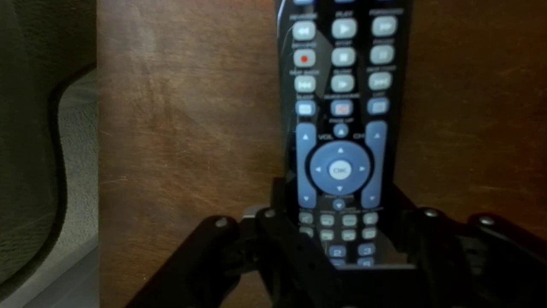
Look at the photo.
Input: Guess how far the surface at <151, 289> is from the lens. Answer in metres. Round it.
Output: The surface at <151, 289> sits about 0.09 metres away.
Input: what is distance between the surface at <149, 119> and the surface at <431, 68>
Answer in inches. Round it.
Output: roughly 7 inches
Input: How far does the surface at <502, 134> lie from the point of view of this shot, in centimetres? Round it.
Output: About 19 centimetres from the camera.
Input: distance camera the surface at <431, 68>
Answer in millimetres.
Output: The camera is 180 millimetres from the surface at <431, 68>.
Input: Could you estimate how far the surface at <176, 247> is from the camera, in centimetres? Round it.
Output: Estimated at 21 centimetres.
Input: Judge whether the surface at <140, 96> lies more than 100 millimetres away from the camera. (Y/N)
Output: Y.
